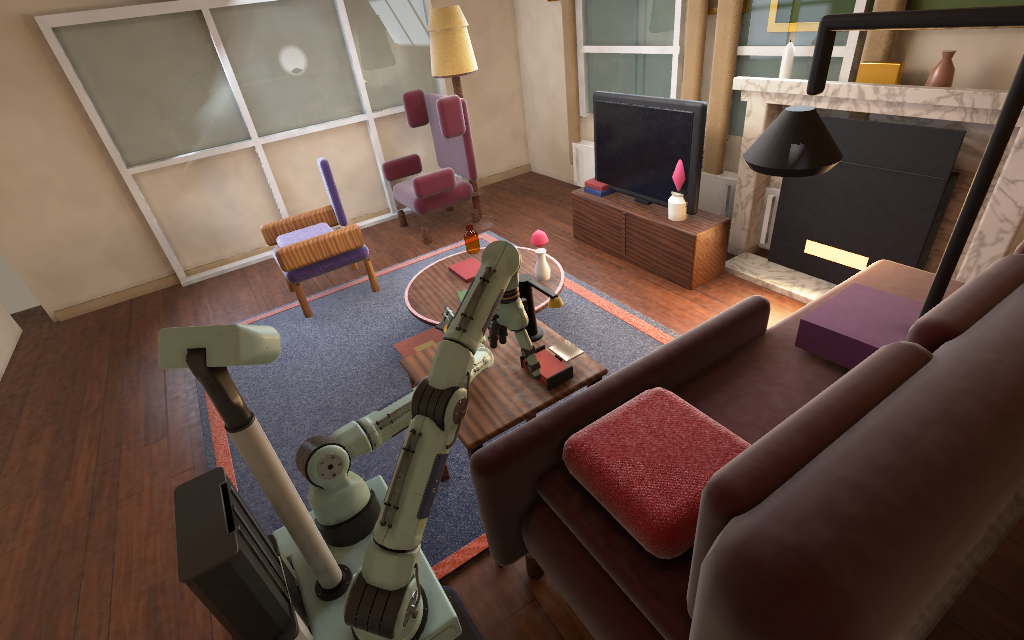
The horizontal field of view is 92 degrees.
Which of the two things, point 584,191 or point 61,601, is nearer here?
point 61,601

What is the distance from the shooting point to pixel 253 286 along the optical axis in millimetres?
4818

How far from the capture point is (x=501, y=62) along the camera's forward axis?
6.01 meters

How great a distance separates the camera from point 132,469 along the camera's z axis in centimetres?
292.5

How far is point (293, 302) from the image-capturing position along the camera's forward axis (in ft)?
14.42

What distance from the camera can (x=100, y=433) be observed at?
3.24 metres

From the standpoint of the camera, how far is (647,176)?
3912mm

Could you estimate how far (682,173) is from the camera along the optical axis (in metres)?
3.60

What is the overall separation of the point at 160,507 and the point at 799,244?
14.536 ft

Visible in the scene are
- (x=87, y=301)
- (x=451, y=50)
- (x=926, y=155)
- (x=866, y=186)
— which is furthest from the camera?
(x=87, y=301)

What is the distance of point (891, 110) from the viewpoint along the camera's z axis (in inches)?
113.29

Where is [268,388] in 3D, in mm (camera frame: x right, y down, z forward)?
(-1668, 469, 3390)

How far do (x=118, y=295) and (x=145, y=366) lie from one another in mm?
1535

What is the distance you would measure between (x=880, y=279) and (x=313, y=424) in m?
3.27

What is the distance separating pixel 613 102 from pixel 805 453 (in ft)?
11.45

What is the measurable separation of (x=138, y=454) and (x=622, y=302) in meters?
3.37

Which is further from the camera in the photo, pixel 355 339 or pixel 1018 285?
pixel 355 339

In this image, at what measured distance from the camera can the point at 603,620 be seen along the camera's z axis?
4.913ft

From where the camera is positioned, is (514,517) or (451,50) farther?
(451,50)

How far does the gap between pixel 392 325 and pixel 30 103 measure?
3.47 m

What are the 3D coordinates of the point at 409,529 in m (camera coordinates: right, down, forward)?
(-0.199, 0.407, 0.961)

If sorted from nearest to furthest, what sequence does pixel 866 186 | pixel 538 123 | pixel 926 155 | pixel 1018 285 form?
pixel 1018 285 < pixel 926 155 < pixel 866 186 < pixel 538 123

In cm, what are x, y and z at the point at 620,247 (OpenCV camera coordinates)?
(94.6, -63.2, 431.5)
